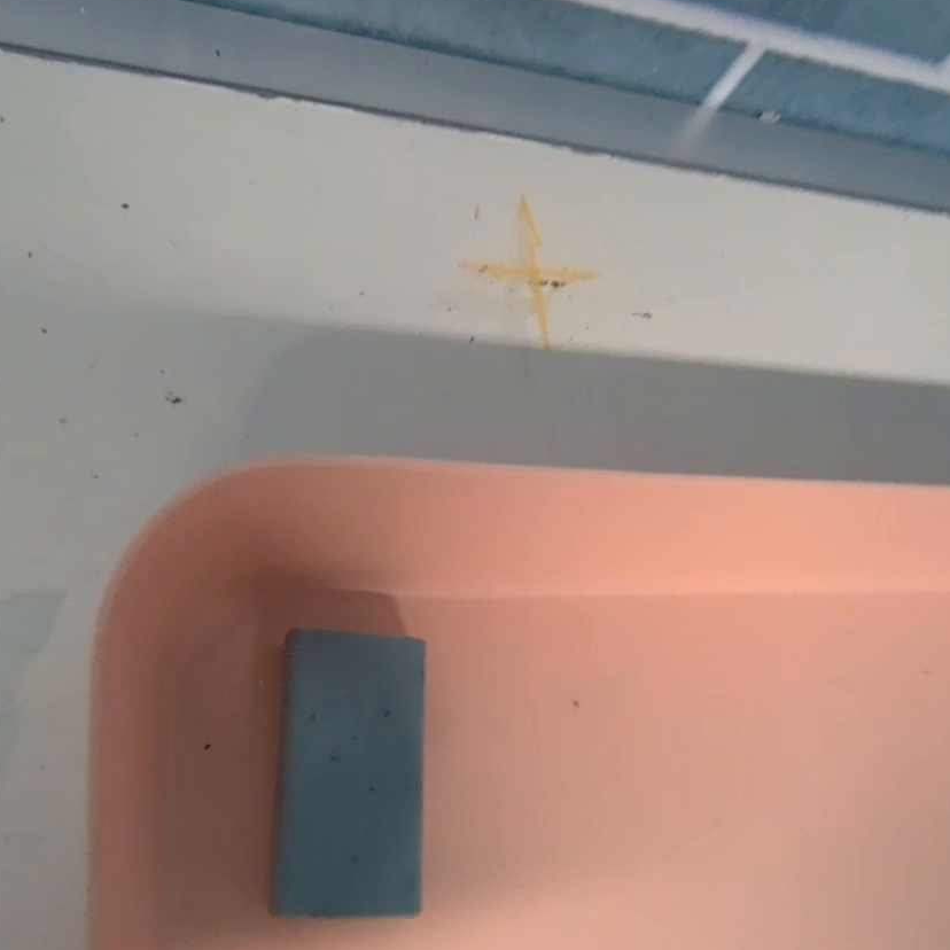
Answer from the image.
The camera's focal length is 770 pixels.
> Which direction, right or left, would a robot push the blue eraser to get it to the salmon-pink storage box at (745, 827)?
right
> If the fingers spread to 0.01 metres, is the blue eraser too wide for them? (yes/no)
Yes
